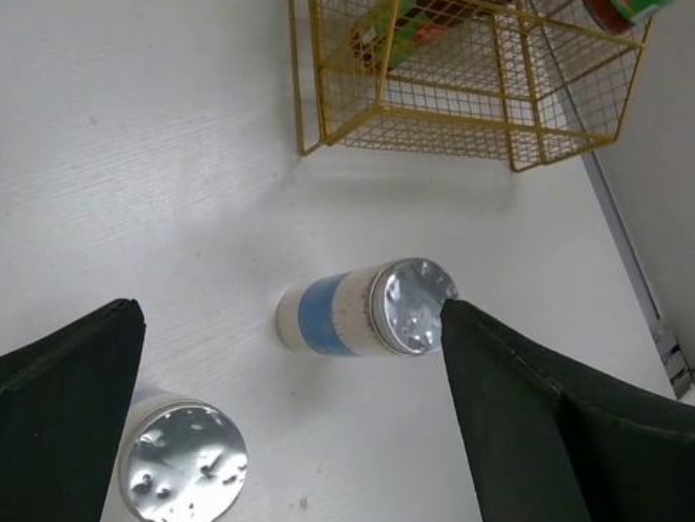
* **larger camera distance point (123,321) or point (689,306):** Point (689,306)
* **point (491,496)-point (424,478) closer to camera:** Point (491,496)
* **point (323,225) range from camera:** 47.5 centimeters
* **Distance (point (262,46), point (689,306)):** 59.2 centimeters
